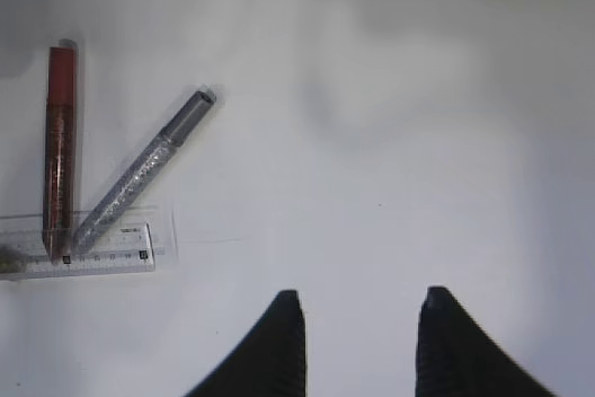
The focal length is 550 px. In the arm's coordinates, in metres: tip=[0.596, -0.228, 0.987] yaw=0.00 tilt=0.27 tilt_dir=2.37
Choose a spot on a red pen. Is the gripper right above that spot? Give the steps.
Red pen: at (60, 142)
Where the gripper would land: (419, 153)
Error right in the picture ≈ -0.209 m
Error up in the picture ≈ 0.002 m
Picture right, in the arm's axes = (cos(yaw), sin(yaw)) = (cos(0.00), sin(0.00)) = (1.000, 0.000)
Picture up, in the arm's axes = (-sin(yaw), cos(yaw)) = (0.000, 1.000)
Move = error right * picture right + error up * picture up = -0.209 * (1.000, 0.000) + 0.002 * (0.000, 1.000) = (-0.209, 0.002) m
Target = tip + move = (0.596, -0.228) + (-0.209, 0.002) = (0.387, -0.226) m
Length of the move = sqrt((-0.209)^2 + 0.002^2) = 0.209 m
Lined up (within 0.02 m)? 0.209 >= 0.02, so no
